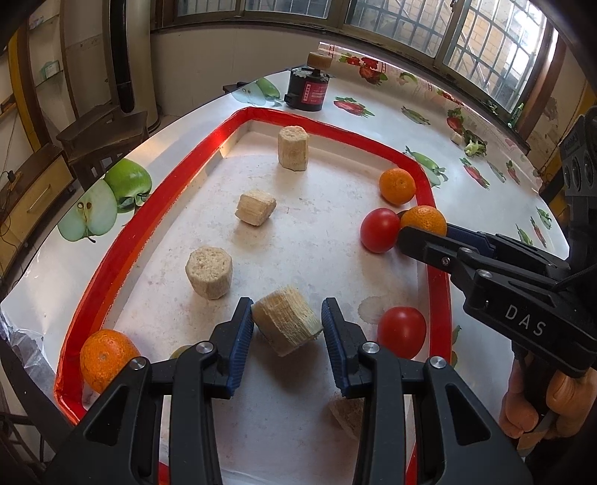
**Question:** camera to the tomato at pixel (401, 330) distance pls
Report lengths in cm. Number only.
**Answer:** 11.1

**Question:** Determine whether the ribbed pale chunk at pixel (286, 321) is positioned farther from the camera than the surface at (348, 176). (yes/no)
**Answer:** No

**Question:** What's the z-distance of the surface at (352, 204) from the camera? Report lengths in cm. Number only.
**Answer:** 19.3

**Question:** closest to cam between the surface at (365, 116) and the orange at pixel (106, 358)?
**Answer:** orange at pixel (106, 358)

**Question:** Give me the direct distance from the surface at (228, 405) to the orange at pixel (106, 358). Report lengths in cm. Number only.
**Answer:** 6.6

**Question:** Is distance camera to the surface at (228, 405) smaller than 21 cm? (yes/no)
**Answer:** Yes

